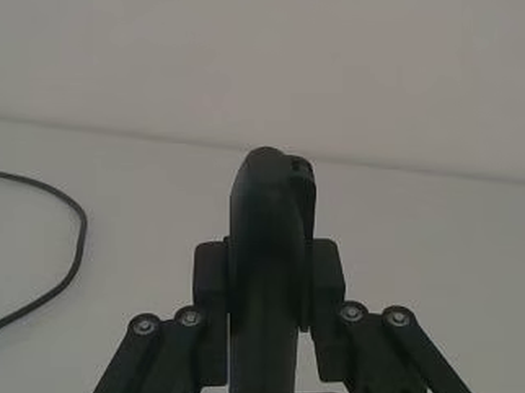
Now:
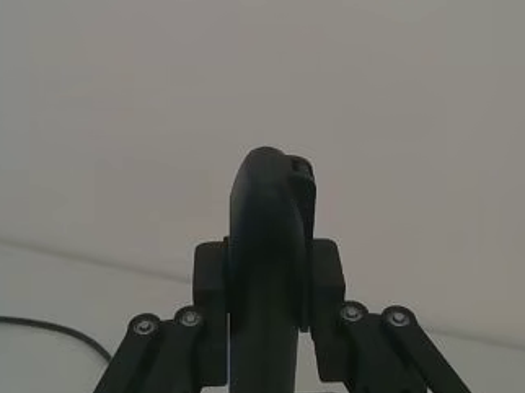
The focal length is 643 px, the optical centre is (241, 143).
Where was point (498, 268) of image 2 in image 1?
[427, 101]
